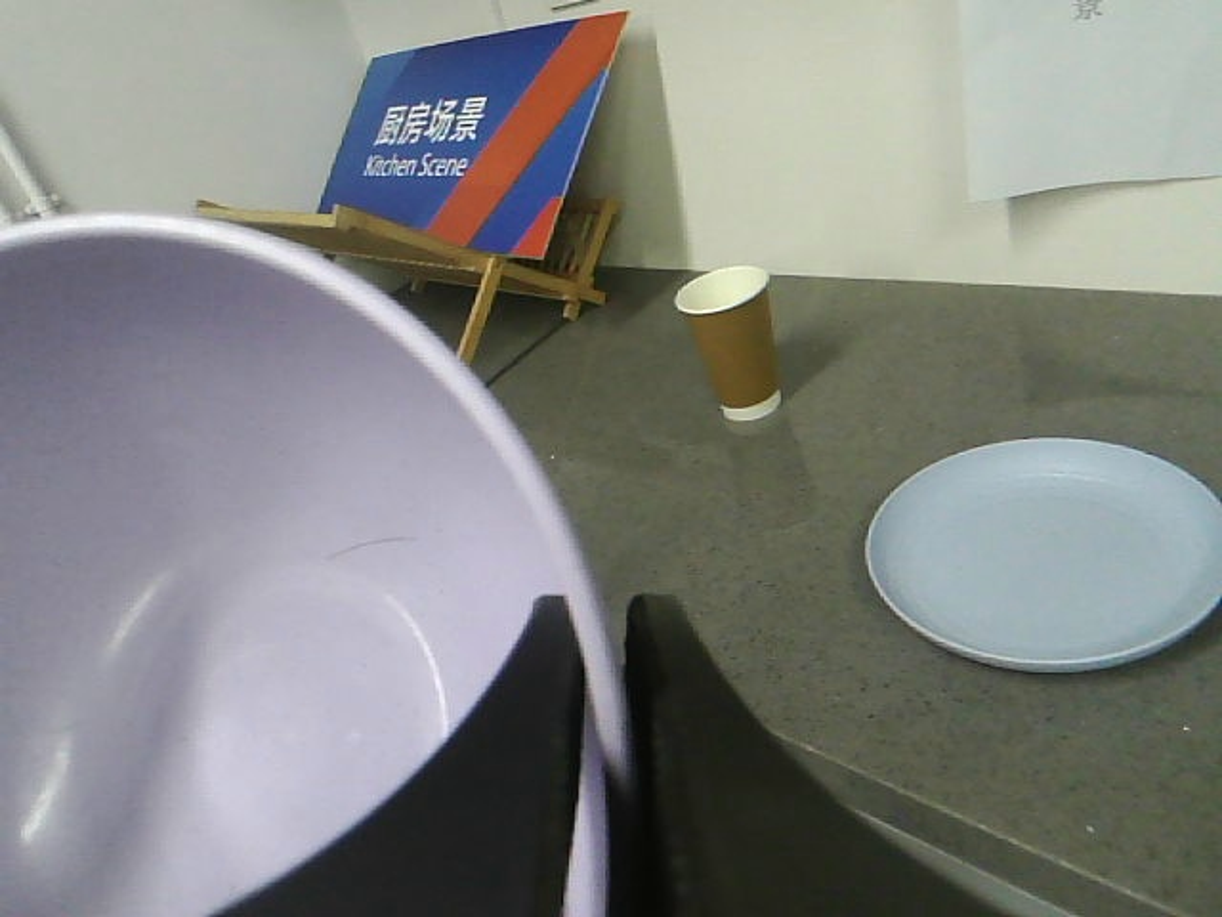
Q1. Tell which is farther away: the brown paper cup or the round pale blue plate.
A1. brown paper cup

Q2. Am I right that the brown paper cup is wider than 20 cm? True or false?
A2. false

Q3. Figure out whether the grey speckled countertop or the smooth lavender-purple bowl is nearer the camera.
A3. smooth lavender-purple bowl

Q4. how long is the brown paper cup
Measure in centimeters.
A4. 15.1

